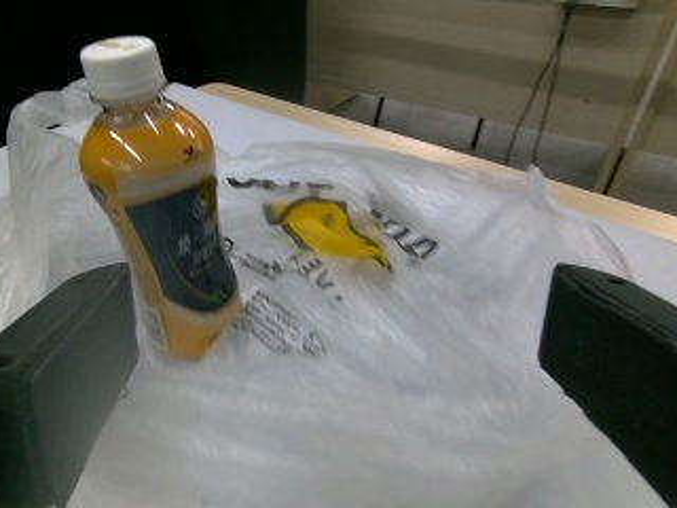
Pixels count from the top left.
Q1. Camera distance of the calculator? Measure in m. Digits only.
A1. Not in the image

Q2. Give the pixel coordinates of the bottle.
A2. (157,223)

